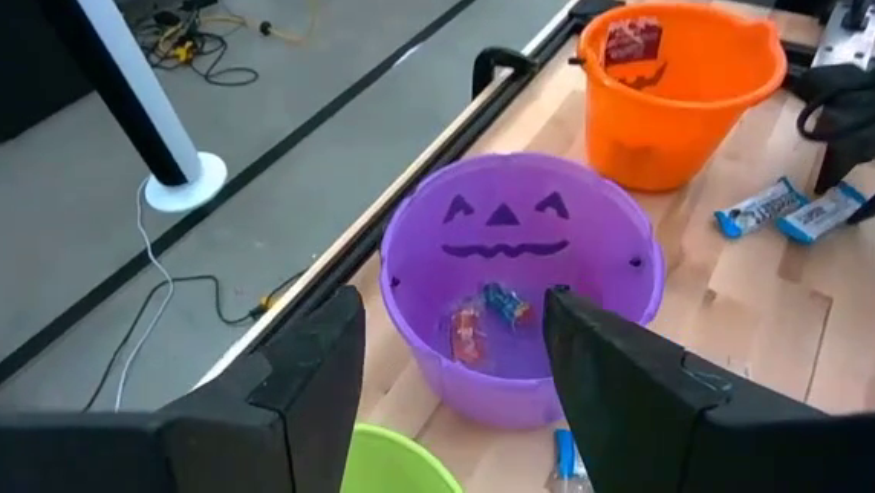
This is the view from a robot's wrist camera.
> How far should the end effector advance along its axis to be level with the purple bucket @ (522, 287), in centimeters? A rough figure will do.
about 29 cm
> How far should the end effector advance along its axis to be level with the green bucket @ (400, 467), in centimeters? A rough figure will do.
about 12 cm
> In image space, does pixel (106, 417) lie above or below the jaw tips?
below
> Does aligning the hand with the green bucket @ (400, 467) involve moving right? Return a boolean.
false
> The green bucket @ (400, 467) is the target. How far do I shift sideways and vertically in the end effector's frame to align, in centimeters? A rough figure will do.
2 cm to the left / 17 cm down
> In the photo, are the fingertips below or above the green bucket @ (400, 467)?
above
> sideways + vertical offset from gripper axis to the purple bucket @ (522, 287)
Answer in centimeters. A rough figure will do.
9 cm to the right / 15 cm down
